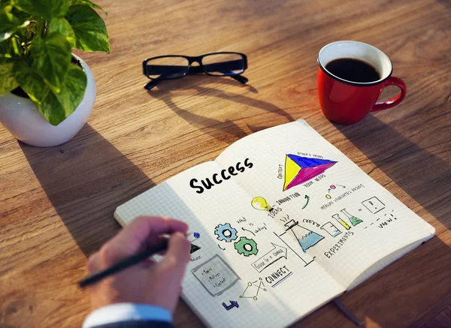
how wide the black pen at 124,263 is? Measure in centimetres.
0.8

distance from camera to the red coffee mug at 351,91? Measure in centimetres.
92.8

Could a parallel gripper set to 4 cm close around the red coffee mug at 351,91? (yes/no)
no

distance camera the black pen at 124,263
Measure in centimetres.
69.3

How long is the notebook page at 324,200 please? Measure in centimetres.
21.6

